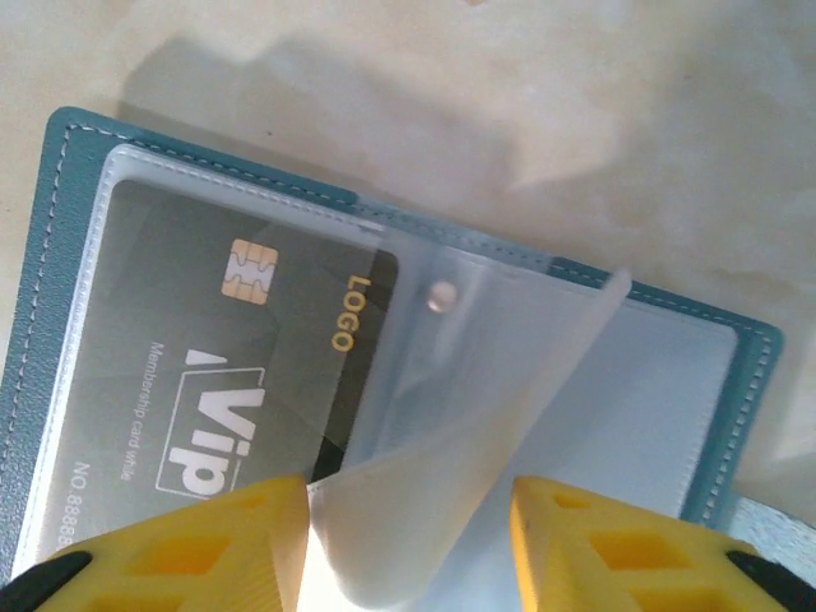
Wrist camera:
- If someone said the blue-grey wallet at column 51, row 255 is to the right of the grey credit card at column 244, row 370 in this photo, would they be right?
1: no 2: yes
- 1
- Which way, left or right, should you tell someone standing in front of the camera and facing it to turn so the grey credit card at column 244, row 370 is straight ahead?
1: right 2: left
- 1
- Which way would you flick the loose translucent sleeve page at column 497, row 422, left or right from the camera's view, to widen its gap to the blue-grey wallet at column 51, row 255?
1: left 2: right
- 2
